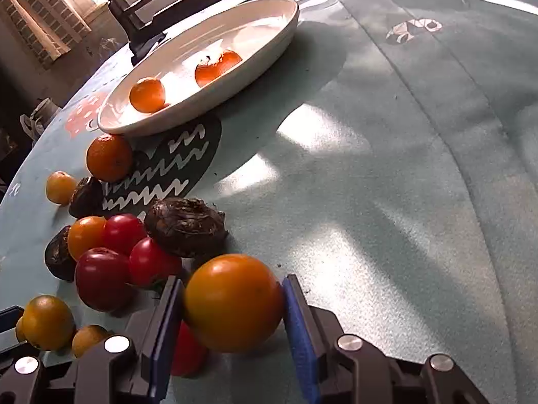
Hey, how wide's the dark brown wrinkled fruit near (186,227)?
a) 329 mm b) 86 mm c) 44 mm d) 168 mm
Answer: c
Find which of the dark brown wrinkled fruit near (186,227) and the white plate near (257,29) lies farther from the camera.
a) the white plate b) the dark brown wrinkled fruit
Answer: a
Can I get the width of the round orange near (234,299)?
a) 20 mm b) 35 mm
Answer: b
